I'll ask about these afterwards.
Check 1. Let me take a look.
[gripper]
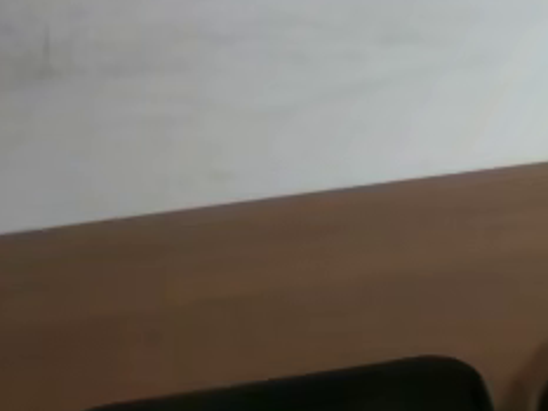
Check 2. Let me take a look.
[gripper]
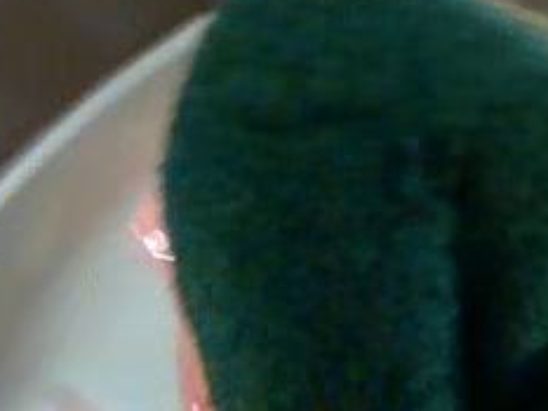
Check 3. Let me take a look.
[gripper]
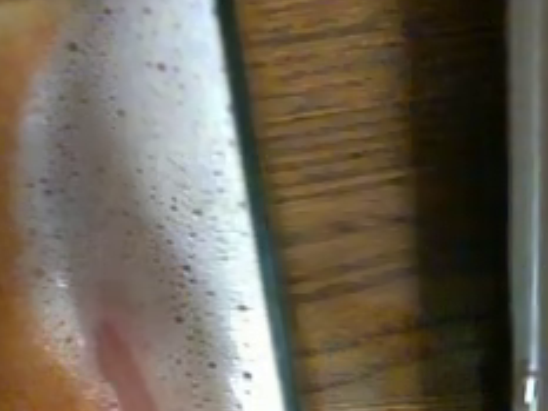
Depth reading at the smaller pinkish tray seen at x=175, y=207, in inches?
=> I'd say 4.5 in.
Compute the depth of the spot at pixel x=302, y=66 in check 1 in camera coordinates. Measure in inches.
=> The depth is 23.6 in.
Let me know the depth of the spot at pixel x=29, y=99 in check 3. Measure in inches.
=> About 4.4 in from the camera.
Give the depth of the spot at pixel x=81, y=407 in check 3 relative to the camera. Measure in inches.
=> Approximately 4.9 in.
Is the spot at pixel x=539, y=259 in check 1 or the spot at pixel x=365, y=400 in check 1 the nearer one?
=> I'd say the spot at pixel x=365, y=400 in check 1.
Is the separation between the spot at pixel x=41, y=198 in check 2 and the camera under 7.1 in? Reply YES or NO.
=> YES
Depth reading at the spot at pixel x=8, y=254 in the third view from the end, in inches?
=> The spot at pixel x=8, y=254 in the third view from the end sits about 24.1 in away.
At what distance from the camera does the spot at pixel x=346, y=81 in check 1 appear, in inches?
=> Estimated at 23.7 in.
